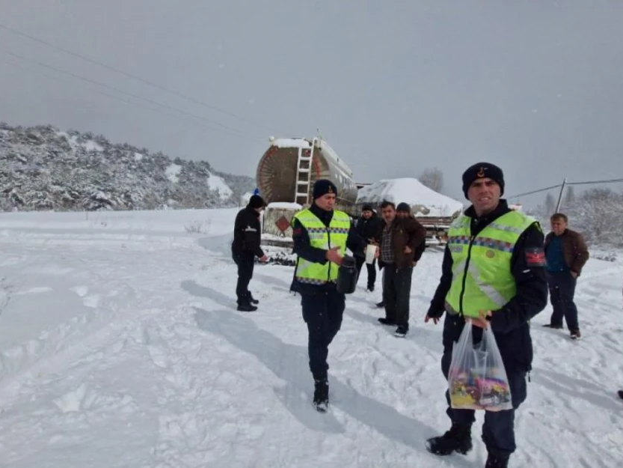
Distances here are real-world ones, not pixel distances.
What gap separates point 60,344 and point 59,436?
1.64 metres

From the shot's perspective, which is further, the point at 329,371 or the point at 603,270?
the point at 603,270

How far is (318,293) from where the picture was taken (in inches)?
123

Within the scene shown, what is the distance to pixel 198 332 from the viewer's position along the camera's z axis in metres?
4.78

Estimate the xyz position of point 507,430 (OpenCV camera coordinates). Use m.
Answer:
(1.23, 1.23, 2.10)

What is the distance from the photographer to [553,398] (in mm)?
3302

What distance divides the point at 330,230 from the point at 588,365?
3783mm

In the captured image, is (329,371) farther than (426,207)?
No

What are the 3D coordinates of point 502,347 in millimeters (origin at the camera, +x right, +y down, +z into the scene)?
(1205, 711, 2109)

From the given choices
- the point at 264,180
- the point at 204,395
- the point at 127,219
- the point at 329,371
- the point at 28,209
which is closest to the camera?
the point at 204,395

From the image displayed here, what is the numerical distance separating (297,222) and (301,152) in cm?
656

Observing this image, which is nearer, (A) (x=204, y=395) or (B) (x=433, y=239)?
(A) (x=204, y=395)

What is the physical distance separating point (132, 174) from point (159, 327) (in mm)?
54313

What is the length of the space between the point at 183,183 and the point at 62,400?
61517 mm

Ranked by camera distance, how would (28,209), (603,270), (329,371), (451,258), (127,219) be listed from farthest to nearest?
(28,209), (127,219), (603,270), (329,371), (451,258)

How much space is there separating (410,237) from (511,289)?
118 inches

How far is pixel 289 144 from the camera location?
9.35 meters

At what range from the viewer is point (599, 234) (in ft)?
146

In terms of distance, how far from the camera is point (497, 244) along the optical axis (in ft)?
6.60

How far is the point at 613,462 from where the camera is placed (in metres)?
2.40

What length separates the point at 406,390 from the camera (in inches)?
134

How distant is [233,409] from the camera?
301cm

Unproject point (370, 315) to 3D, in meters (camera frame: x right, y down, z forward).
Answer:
(1.03, 1.40, 5.89)
